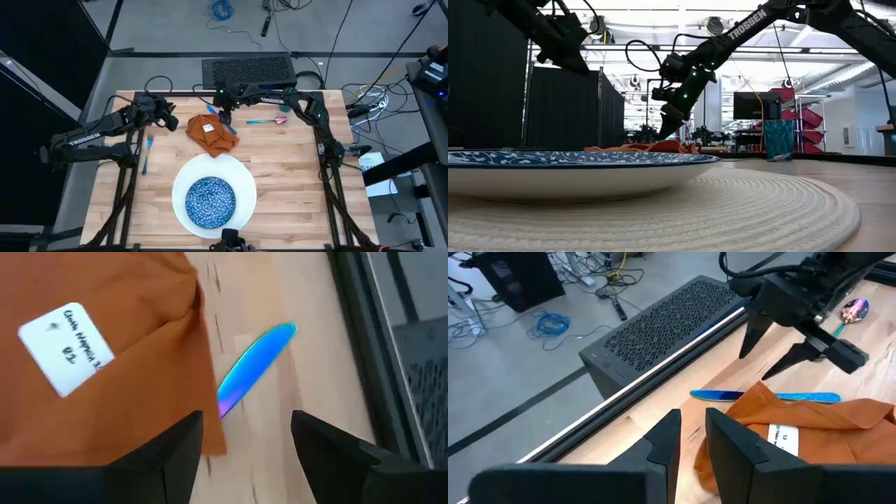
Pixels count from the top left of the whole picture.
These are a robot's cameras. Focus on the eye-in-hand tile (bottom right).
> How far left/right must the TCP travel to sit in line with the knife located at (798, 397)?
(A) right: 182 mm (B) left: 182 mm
(A)
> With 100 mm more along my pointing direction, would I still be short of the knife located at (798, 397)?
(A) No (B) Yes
(B)
